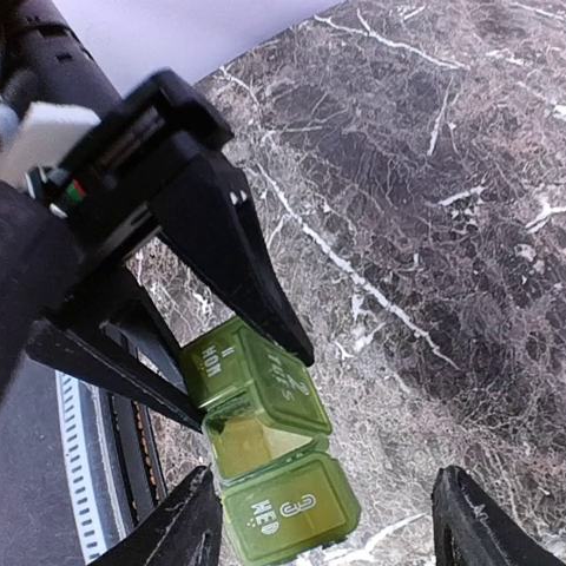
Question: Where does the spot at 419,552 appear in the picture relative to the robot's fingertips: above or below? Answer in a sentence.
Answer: In the picture, the spot at 419,552 is below the robot's fingertips.

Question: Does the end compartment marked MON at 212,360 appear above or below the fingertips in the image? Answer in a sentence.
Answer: The end compartment marked MON at 212,360 appears above the fingertips in the image.

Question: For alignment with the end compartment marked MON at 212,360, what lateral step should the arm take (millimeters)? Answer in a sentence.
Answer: Laterally, the end compartment marked MON at 212,360 lies away from the gripper tips by 43 millimeters left.

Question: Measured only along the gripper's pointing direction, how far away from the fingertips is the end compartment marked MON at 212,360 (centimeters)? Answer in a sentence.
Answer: The forward distance from the fingertips along the approach axis to the end compartment marked MON at 212,360 is 5 centimeters.

